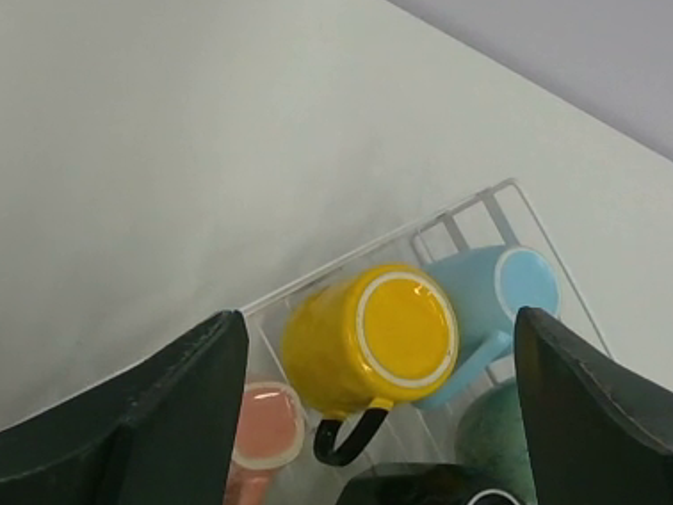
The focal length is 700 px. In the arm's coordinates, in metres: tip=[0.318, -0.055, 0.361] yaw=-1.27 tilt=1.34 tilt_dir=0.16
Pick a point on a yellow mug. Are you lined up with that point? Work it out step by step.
Yellow mug: pixel (371, 344)
Going straight down, the gripper lands at: (94, 469)
Offset right in the image ≈ 0.116 m
Offset up in the image ≈ 0.063 m
Image right, in the arm's axes = (cos(yaw), sin(yaw)) = (cos(-1.27), sin(-1.27)) = (0.296, -0.955)
Image up, in the arm's axes = (-sin(yaw), cos(yaw)) = (0.955, 0.296)
Move = offset right × image right + offset up × image up = 0.116 × (0.296, -0.955) + 0.063 × (0.955, 0.296) = (0.095, -0.092) m
Goal = tip + move = (0.318, -0.055) + (0.095, -0.092) = (0.413, -0.147) m
Distance to move = √(0.095² + (-0.092)²) = 0.132 m
Lined up (within 0.02 m)? 0.132 ≥ 0.02, so no
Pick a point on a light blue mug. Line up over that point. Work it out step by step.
Light blue mug: pixel (490, 281)
Going straight down, the gripper lands at: (94, 469)
Offset right in the image ≈ 0.191 m
Offset up in the image ≈ 0.110 m
Image right, in the arm's axes = (cos(yaw), sin(yaw)) = (cos(-1.27), sin(-1.27)) = (0.296, -0.955)
Image up, in the arm's axes = (-sin(yaw), cos(yaw)) = (0.955, 0.296)
Move = offset right × image right + offset up × image up = 0.191 × (0.296, -0.955) + 0.110 × (0.955, 0.296) = (0.162, -0.150) m
Goal = tip + move = (0.318, -0.055) + (0.162, -0.150) = (0.480, -0.205) m
Distance to move = √(0.162² + (-0.150)²) = 0.221 m
Lined up to begin with (within 0.02 m)? 0.221 ≥ 0.02, so no
